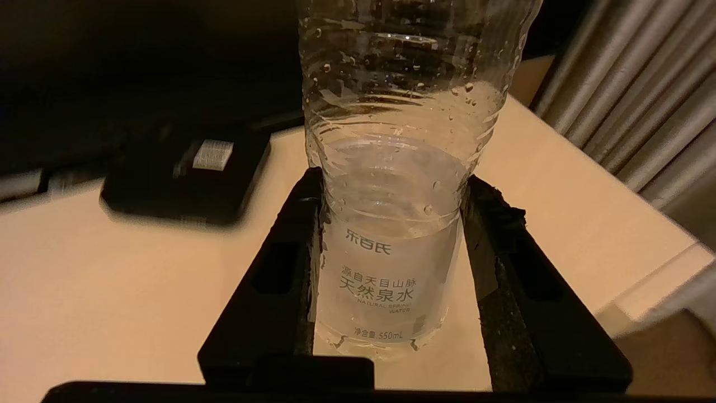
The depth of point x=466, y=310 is twenty-four centimetres.
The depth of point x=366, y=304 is thirteen centimetres.
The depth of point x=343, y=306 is fourteen centimetres.
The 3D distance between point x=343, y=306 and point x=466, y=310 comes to thirteen centimetres.
